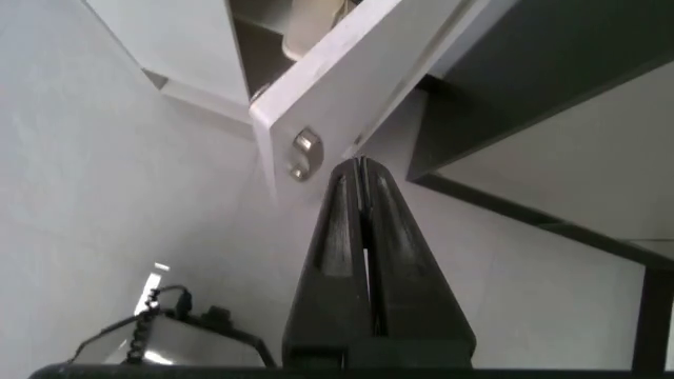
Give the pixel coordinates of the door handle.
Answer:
[303, 153]

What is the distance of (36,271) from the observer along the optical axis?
873mm

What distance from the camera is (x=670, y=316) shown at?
105.6cm

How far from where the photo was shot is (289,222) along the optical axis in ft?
3.116

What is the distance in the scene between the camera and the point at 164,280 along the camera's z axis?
903 millimetres

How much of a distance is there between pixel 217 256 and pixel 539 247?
0.968 m

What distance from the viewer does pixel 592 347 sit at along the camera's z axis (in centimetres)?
108.2

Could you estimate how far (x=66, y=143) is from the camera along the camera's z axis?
2.957ft

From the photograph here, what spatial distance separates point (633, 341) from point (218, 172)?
140.7cm

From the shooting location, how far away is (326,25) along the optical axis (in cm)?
62.1

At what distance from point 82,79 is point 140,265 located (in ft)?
1.747

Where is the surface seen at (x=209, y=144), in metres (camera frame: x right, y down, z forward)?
(-0.347, -0.120, 0.946)

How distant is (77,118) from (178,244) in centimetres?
43.3

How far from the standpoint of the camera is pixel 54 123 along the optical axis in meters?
0.904

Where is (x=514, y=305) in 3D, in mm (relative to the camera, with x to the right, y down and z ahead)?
(552, 363, 1054)
